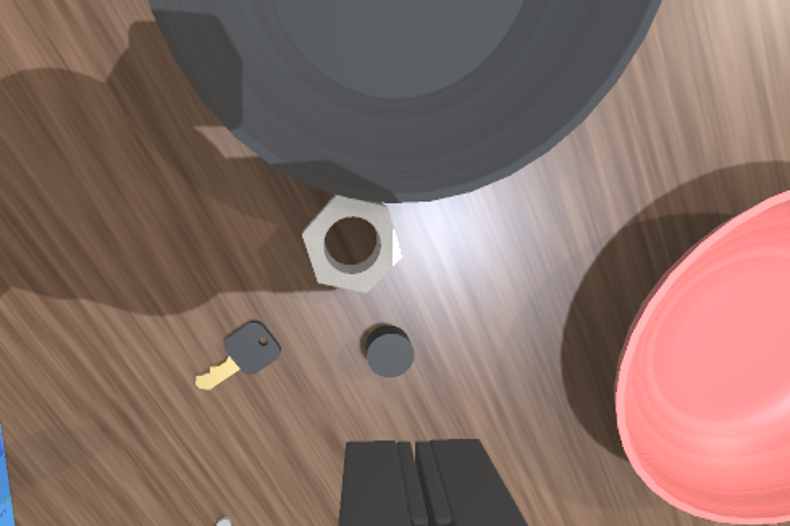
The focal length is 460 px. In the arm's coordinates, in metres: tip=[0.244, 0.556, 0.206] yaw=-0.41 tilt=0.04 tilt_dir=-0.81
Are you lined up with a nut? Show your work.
Nut: pixel (362, 270)
Going straight down, the gripper lands at: (369, 303)
Error right in the picture ≈ -0.003 m
Error up in the picture ≈ 0.016 m
Picture right, in the arm's axes = (cos(yaw), sin(yaw)) = (cos(-0.41), sin(-0.41)) = (0.917, -0.399)
Picture up, in the arm's axes = (-sin(yaw), cos(yaw)) = (0.399, 0.917)
Move = error right × picture right + error up × picture up = -0.003 × (0.917, -0.399) + 0.016 × (0.399, 0.917) = (0.004, 0.016) m
Target = tip + move = (0.244, 0.556) + (0.004, 0.016) = (0.248, 0.572) m
Length of the move = √(0.004² + 0.016²) = 0.016 m
Lined up (within 0.02 m)? 0.016 < 0.02, so yes
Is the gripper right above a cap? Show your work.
Cap: pixel (388, 350)
Going straight down, the gripper lands at: (369, 303)
Error right in the picture ≈ 0.007 m
Error up in the picture ≈ -0.018 m
Picture right, in the arm's axes = (cos(yaw), sin(yaw)) = (cos(-0.41), sin(-0.41)) = (0.917, -0.399)
Picture up, in the arm's axes = (-sin(yaw), cos(yaw)) = (0.399, 0.917)
Move = error right × picture right + error up × picture up = 0.007 × (0.917, -0.399) + (-0.018) × (0.399, 0.917) = (-0.001, -0.019) m
Target = tip + move = (0.244, 0.556) + (-0.001, -0.019) = (0.243, 0.537) m
Length of the move = √((-0.001)² + (-0.019)²) = 0.019 m
Lined up (within 0.02 m)? 0.019 < 0.02, so yes
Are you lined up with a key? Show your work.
Key: pixel (243, 354)
Going straight down, the gripper lands at: (369, 303)
Error right in the picture ≈ -0.054 m
Error up in the picture ≈ -0.019 m
Picture right, in the arm's axes = (cos(yaw), sin(yaw)) = (cos(-0.41), sin(-0.41)) = (0.917, -0.399)
Picture up, in the arm's axes = (-sin(yaw), cos(yaw)) = (0.399, 0.917)
Move = error right × picture right + error up × picture up = -0.054 × (0.917, -0.399) + (-0.019) × (0.399, 0.917) = (-0.057, 0.004) m
Target = tip + move = (0.244, 0.556) + (-0.057, 0.004) = (0.187, 0.560) m
Length of the move = √((-0.057)² + 0.004²) = 0.057 m
Lined up (within 0.02 m)? 0.057 ≥ 0.02, so no
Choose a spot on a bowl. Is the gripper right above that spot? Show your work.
Bowl: pixel (752, 365)
Going straight down, the gripper lands at: (369, 303)
Error right in the picture ≈ 0.164 m
Error up in the picture ≈ -0.034 m
Picture right, in the arm's axes = (cos(yaw), sin(yaw)) = (cos(-0.41), sin(-0.41)) = (0.917, -0.399)
Picture up, in the arm's axes = (-sin(yaw), cos(yaw)) = (0.399, 0.917)
Move = error right × picture right + error up × picture up = 0.164 × (0.917, -0.399) + (-0.034) × (0.399, 0.917) = (0.137, -0.097) m
Target = tip + move = (0.244, 0.556) + (0.137, -0.097) = (0.381, 0.459) m
Length of the move = √(0.137² + (-0.097)²) = 0.168 m
Lined up (within 0.02 m)? 0.168 ≥ 0.02, so no
